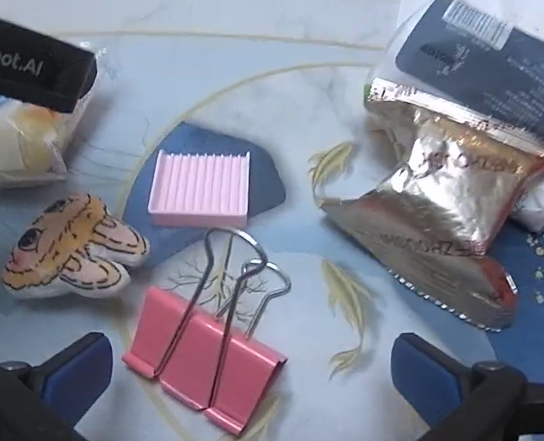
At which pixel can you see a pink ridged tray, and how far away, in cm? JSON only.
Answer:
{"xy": [202, 184], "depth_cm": 22.2}

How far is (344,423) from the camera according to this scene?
168 millimetres

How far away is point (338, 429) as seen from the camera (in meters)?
0.17

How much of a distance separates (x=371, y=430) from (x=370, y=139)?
147mm

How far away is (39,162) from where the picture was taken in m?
0.20

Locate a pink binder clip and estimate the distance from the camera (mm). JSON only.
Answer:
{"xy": [199, 372], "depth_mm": 162}

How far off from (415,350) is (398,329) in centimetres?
7.3

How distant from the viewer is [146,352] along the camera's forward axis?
169mm

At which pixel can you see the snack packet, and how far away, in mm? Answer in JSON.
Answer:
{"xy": [11, 151], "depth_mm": 190}

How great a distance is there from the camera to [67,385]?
0.10m

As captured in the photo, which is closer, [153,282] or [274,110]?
[153,282]

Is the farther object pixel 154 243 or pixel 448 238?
pixel 154 243

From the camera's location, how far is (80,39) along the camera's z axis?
298 mm

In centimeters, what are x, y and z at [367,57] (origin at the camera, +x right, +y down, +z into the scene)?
(6.0, -10.2, 29.7)

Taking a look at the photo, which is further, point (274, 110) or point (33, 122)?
point (274, 110)

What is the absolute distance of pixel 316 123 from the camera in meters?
0.26

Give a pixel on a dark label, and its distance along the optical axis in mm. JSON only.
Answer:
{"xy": [493, 67], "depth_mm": 209}

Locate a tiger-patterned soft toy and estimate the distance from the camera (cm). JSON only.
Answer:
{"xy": [71, 251], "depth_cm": 16.9}

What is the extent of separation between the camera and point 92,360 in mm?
117

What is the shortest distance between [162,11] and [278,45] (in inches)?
3.51

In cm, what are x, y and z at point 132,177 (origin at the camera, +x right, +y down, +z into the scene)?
(-6.6, -2.1, 23.1)

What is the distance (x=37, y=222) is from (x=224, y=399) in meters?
0.10

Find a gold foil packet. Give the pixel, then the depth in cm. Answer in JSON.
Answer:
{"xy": [439, 208], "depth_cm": 18.0}
